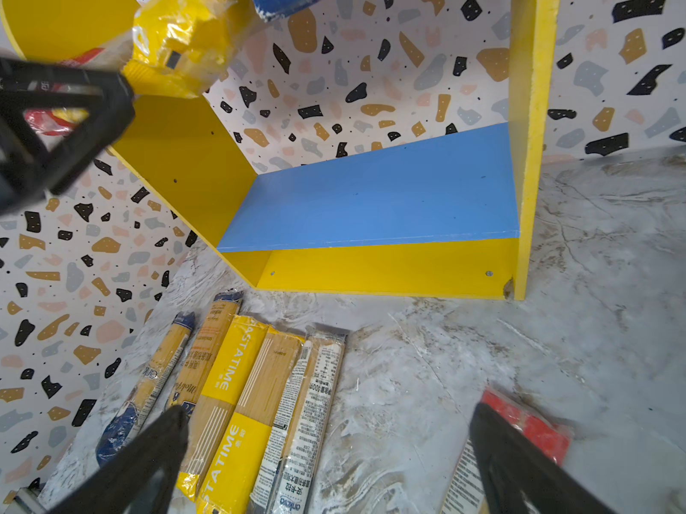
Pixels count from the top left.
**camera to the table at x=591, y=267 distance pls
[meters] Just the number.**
0.415

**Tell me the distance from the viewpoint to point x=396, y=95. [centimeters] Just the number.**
54.2

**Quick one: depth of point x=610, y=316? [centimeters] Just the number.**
37.4

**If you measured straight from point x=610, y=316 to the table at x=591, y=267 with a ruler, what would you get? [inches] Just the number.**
2.8

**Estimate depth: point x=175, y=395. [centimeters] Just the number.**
51.9

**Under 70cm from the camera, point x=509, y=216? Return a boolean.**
true

